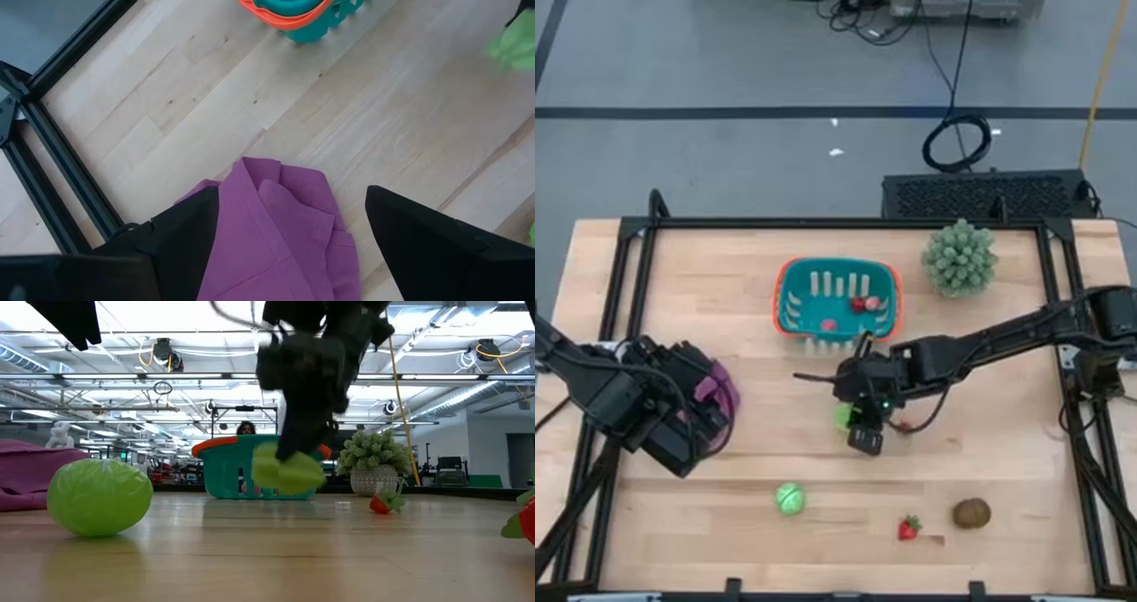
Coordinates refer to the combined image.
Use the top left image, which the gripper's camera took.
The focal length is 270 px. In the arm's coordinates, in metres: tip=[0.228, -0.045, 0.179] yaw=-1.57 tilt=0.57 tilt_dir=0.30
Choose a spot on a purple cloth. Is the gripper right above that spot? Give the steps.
Purple cloth: pixel (284, 230)
Going straight down, the gripper lands at: (311, 203)
Offset right in the image ≈ -0.023 m
Offset up in the image ≈ -0.024 m
Image right, in the arm's axes = (cos(yaw), sin(yaw)) = (cos(-1.57), sin(-1.57)) = (0.001, -1.000)
Image up, in the arm's axes = (-sin(yaw), cos(yaw)) = (1.000, 0.001)
Move = offset right × image right + offset up × image up = -0.023 × (0.001, -1.000) + (-0.024) × (1.000, 0.001) = (-0.024, 0.023) m
Goal = tip + move = (0.228, -0.045) + (-0.024, 0.023) = (0.204, -0.022) m
Length of the move = √((-0.024)² + 0.023²) = 0.033 m
Lined up (within 0.02 m)? 0.033 ≥ 0.02, so no
